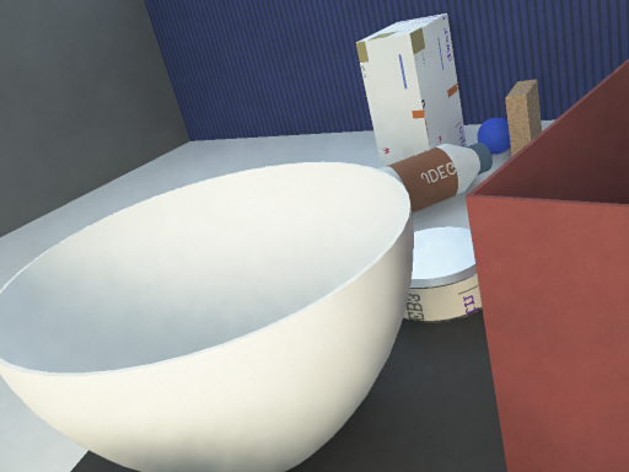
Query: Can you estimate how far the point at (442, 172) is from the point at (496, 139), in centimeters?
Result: 12 centimetres.
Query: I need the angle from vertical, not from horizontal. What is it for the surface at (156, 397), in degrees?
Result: 4 degrees.
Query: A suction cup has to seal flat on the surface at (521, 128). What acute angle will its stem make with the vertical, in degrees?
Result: 90 degrees.
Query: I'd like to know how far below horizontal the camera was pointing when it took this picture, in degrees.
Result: 23 degrees.
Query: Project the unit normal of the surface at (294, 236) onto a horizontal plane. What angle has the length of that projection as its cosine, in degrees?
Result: 21 degrees.
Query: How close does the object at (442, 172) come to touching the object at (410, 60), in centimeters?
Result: 1 centimetre.
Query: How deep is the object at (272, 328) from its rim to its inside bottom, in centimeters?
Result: 12 centimetres.
